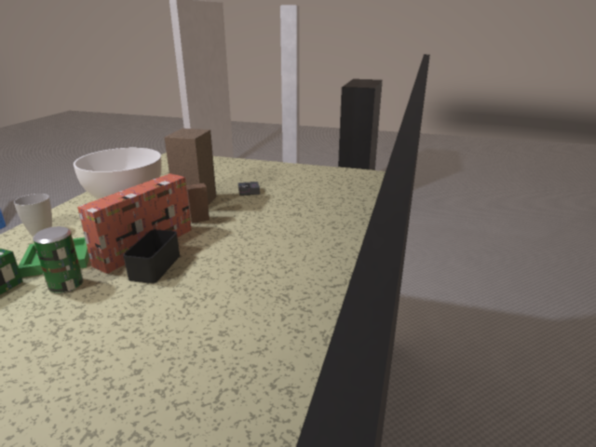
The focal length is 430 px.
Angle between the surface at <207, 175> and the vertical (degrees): 0°
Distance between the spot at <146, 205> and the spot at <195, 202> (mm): 176 millimetres
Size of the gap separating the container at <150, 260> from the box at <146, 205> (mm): 13 millimetres
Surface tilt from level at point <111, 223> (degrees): 90°
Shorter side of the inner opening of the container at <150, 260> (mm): 62 millimetres
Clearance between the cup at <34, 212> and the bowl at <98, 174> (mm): 106 millimetres
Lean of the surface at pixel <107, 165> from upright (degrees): 13°
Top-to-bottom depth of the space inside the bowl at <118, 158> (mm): 127 millimetres
